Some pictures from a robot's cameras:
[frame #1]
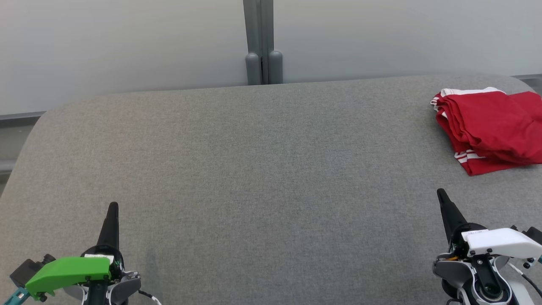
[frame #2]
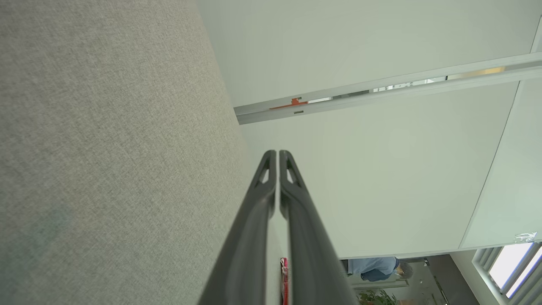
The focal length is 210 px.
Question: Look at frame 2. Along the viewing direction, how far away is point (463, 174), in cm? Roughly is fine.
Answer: 83

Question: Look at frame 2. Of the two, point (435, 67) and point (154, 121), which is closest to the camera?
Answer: point (154, 121)

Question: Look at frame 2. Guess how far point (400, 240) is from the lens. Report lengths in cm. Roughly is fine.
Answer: 108

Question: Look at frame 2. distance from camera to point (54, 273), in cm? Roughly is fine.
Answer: 11

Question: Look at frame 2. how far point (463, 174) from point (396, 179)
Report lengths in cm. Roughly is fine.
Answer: 26

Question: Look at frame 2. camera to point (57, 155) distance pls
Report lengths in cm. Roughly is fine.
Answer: 12

